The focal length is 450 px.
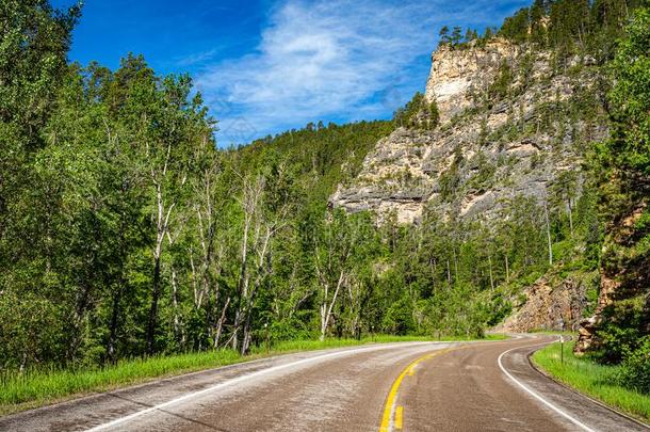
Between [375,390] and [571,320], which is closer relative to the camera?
[375,390]

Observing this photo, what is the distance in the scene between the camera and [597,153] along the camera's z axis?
69.3 ft

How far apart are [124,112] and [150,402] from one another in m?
17.7

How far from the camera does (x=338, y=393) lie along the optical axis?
9.80 metres

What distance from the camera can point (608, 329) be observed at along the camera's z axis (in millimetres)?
19219

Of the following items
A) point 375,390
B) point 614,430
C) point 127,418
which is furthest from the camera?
point 375,390

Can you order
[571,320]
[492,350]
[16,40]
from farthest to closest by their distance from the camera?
1. [571,320]
2. [492,350]
3. [16,40]

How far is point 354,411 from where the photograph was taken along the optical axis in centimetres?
811

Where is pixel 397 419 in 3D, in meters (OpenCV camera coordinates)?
(1.24, 3.45, 7.61)

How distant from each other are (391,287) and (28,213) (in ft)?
169

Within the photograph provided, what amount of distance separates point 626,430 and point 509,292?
72.5 meters

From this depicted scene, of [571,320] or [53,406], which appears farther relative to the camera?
[571,320]

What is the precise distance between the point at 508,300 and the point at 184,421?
75.4 meters

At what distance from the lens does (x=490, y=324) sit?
72.2 meters

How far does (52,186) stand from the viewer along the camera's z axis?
645 inches

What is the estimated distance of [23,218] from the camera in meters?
15.1

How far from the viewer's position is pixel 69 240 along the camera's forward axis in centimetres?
1711

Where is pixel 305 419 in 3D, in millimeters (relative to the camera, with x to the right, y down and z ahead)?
(-317, 3273, 7207)

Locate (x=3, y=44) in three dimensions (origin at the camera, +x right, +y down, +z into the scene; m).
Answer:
(-8.93, -4.77, 12.46)

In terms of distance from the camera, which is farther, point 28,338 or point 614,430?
point 28,338

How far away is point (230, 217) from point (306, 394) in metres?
20.8

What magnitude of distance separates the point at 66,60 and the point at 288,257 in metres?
21.8

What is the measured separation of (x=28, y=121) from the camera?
16.2 metres
